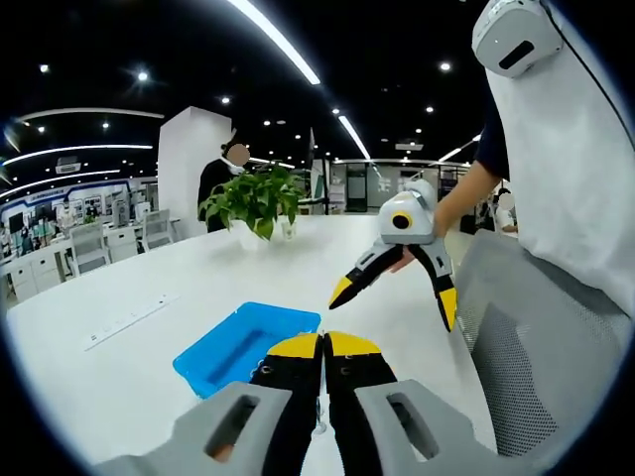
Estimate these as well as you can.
**Nearer to camera: pixel (457, 253), or pixel (337, 157)?**
pixel (457, 253)

**Nearer to camera: pixel (292, 82), or pixel (241, 276)?**
pixel (241, 276)

**Nearer to camera: pixel (269, 250), or pixel (163, 138)?**
pixel (269, 250)

**What is the distance between the camera and pixel (273, 120) in centimetres?**
around 395 centimeters

**Checking: how far is pixel (292, 82) from pixel (273, 120) in centimetres?**
around 138 centimeters

